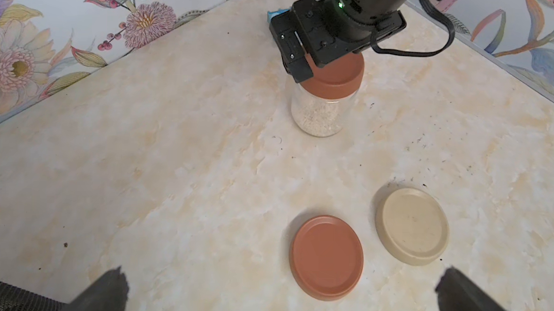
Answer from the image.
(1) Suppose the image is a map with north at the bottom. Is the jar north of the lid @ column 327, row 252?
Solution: no
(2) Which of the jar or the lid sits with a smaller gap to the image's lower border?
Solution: the lid
